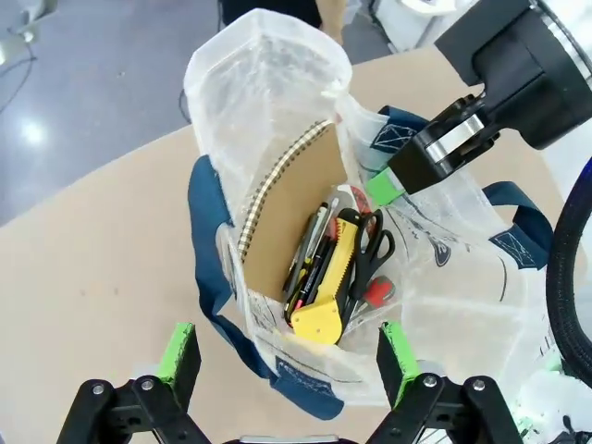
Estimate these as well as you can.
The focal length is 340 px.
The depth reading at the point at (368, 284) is 43.9 centimetres.
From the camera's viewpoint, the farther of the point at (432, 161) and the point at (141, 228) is the point at (141, 228).
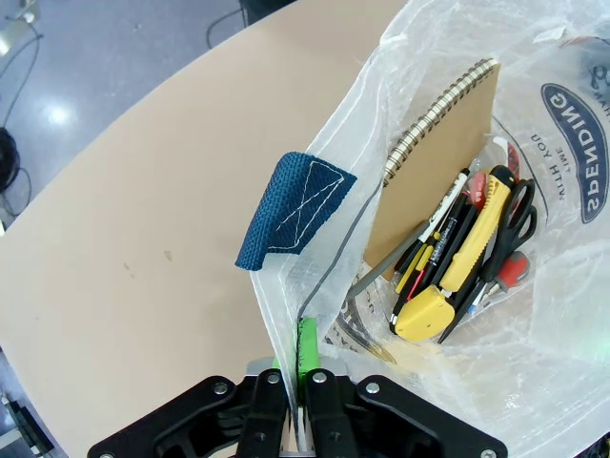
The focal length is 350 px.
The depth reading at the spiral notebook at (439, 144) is 22.3 centimetres.
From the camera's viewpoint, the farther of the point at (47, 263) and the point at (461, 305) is the point at (47, 263).
